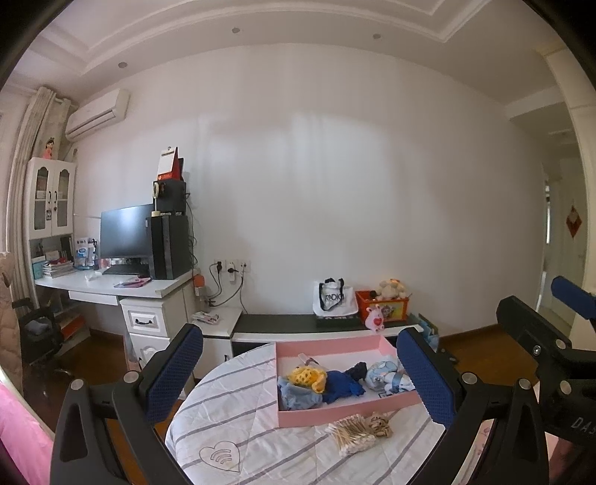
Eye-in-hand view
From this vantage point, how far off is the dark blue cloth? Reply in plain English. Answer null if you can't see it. Depth: 1.3 ft.
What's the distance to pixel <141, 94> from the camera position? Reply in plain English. The depth is 4.0 ft.
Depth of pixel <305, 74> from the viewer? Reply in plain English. Maybe 4.2 ft.
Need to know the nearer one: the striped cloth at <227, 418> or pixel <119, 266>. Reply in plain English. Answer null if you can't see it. The striped cloth at <227, 418>, I think.
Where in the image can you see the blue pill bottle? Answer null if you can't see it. null
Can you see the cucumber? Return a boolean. False
